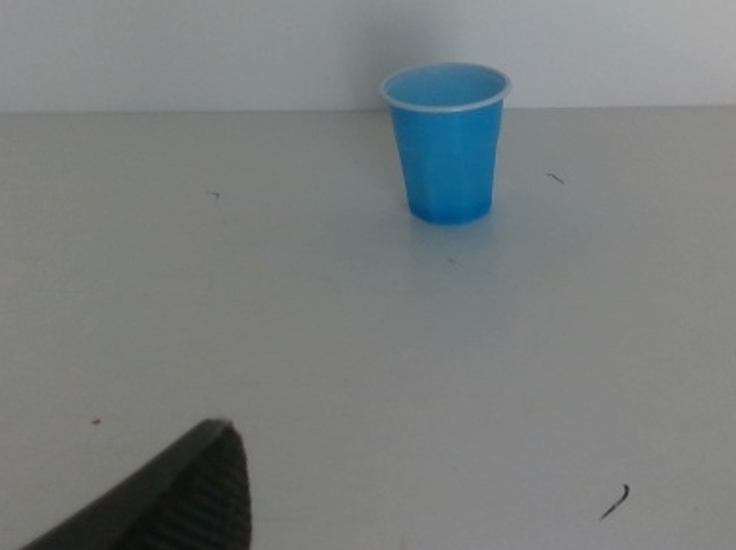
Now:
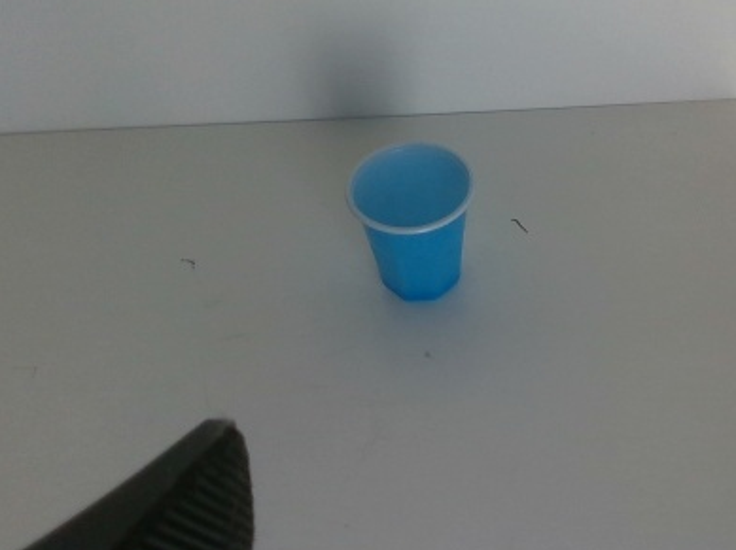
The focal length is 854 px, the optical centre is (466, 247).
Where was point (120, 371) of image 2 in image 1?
[125, 265]
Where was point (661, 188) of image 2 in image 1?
[704, 157]
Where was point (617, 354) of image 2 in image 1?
[657, 265]
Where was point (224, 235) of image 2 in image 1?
[253, 179]
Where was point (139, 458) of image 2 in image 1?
[127, 326]
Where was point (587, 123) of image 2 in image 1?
[628, 117]
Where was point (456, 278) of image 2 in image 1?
[486, 207]
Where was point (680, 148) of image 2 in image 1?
[723, 133]
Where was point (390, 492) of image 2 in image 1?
[397, 358]
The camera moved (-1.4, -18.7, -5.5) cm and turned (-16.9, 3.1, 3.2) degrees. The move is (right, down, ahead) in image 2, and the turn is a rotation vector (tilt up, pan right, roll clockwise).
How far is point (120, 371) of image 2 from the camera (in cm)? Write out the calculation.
In image 1: (125, 265)
Lens distortion: small
Without the rotation = (125, 265) rotated by (16.9, -3.1, -3.2) degrees = (51, 26)
Shift in y = 26 - 371 = -345 px
Pixels from centre = 26 - 247 = -221 px
Depth = (focal length * move down - pixels from centre * move ahead) / shift = (854 * (-18.7) - (-221) * (-5.5)) / (-345) = (-15969.8 - 1215.5) / (-345) = -17185.3 / (-345) = 49.8 cm
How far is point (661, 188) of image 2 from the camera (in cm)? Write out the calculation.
In image 1: (704, 157)
Lens distortion: small
Without the rotation = (704, 157) rotated by (16.9, -3.1, -3.2) degrees = (659, -124)
Shift in y = -124 - 188 = -312 px
Pixels from centre = -124 - 247 = -371 px
Depth = (focal length * move down - pixels from centre * move ahead) / shift = (854 * (-18.7) - (-371) * (-5.5)) / (-312) = (-15969.8 - 2040.5) / (-312) = -18010.3 / (-312) = 57.7 cm
